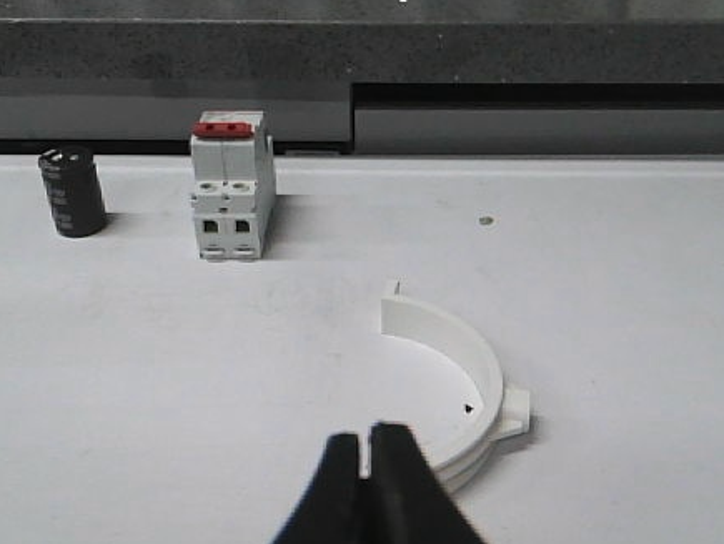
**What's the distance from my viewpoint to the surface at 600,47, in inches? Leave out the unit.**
19.7

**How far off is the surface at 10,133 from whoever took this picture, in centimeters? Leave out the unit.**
59.0

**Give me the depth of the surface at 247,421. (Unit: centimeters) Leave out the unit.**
35.4

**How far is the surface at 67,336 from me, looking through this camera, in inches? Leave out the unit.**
15.9

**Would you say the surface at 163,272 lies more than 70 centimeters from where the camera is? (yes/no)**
No

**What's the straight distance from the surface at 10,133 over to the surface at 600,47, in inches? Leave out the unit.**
16.1

